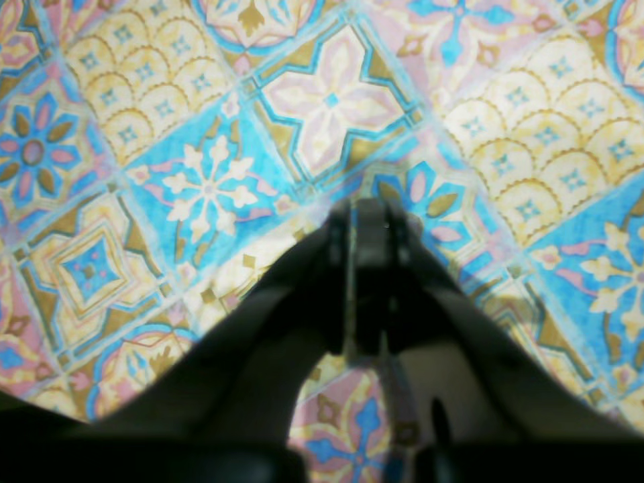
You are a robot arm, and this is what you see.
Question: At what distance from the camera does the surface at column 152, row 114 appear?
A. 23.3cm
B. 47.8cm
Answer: A.

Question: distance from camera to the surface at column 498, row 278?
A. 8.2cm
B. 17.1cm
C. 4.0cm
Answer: B.

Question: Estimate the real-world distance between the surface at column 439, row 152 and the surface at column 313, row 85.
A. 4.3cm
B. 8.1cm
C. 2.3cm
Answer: B.

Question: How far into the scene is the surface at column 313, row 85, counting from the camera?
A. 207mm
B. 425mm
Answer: A.

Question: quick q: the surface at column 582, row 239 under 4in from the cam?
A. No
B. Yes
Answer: A.

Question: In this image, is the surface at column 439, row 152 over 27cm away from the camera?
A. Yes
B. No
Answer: B.

